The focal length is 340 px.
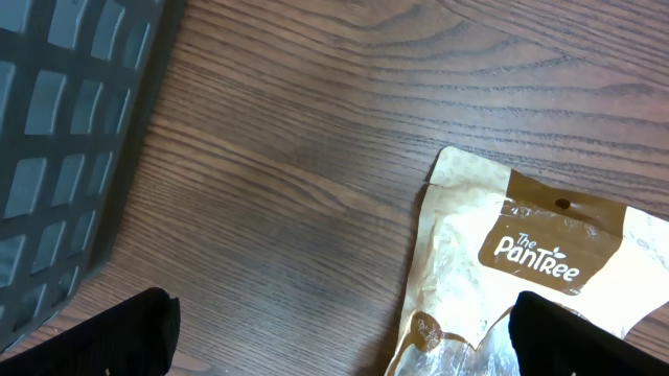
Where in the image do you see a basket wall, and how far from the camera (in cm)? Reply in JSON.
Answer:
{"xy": [63, 124], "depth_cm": 14.4}

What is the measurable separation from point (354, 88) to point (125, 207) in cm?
18.2

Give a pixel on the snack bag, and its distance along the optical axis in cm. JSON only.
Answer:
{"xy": [544, 251], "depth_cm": 20.1}

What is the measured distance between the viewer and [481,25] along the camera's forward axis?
0.21 metres

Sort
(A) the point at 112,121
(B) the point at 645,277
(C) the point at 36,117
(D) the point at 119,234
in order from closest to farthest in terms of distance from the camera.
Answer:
1. (C) the point at 36,117
2. (A) the point at 112,121
3. (B) the point at 645,277
4. (D) the point at 119,234

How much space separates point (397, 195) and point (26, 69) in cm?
18.8

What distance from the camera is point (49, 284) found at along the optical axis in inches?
6.97

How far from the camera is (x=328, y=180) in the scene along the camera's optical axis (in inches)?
8.88

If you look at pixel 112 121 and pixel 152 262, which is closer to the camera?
pixel 112 121

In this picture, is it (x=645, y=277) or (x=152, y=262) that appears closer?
(x=645, y=277)

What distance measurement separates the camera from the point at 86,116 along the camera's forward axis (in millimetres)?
156

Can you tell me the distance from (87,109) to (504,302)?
24.9 centimetres

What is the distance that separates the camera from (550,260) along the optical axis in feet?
0.67

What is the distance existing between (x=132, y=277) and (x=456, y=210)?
233 mm

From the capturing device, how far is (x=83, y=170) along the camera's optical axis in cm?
16.9

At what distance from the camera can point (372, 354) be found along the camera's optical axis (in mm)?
238

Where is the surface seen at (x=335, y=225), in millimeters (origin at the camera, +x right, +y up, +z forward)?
(-1, -24, 229)

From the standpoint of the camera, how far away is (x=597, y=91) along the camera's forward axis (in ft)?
0.67

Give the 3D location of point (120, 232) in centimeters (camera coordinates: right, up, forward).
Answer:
(-15.7, -3.1, 24.5)
